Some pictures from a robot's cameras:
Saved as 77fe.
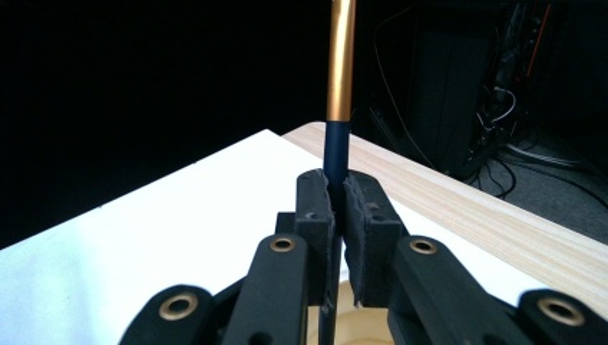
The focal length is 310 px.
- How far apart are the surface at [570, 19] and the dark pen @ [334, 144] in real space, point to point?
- Going straight from the surface at [570, 19] to the dark pen @ [334, 144] covers 152.8 centimetres.
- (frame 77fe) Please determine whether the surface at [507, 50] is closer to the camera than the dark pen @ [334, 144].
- Nope.
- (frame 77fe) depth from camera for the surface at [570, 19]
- Relative to the camera, the surface at [570, 19] sits at a depth of 113.2 centimetres.
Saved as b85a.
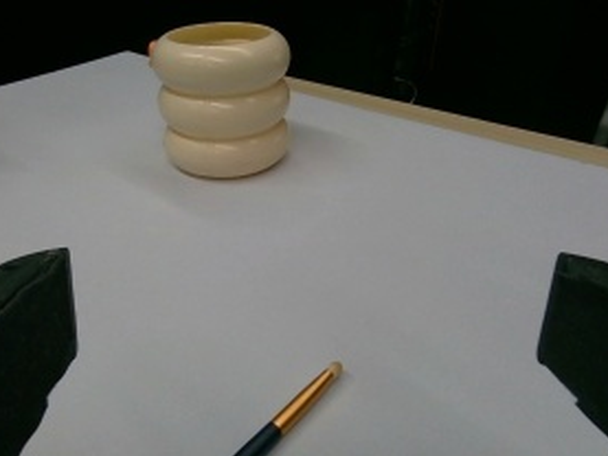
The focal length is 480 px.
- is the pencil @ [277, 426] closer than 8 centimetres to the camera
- Nope.
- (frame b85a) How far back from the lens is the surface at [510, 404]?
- From the lens, the surface at [510, 404] is about 20.4 centimetres away.
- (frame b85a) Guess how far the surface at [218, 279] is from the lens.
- The z-distance from the camera to the surface at [218, 279] is 26.6 centimetres.
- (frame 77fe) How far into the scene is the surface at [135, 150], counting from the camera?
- The surface at [135, 150] appears at a camera distance of 82.4 centimetres.
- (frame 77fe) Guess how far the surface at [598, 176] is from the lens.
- The camera sees the surface at [598, 176] at a depth of 118.4 centimetres.
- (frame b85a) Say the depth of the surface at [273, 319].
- The distance from the camera to the surface at [273, 319] is 24.1 centimetres.
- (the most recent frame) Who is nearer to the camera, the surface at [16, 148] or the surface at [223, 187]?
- From the camera's viewpoint, the closer of the surface at [16, 148] and the surface at [223, 187] is the surface at [223, 187].
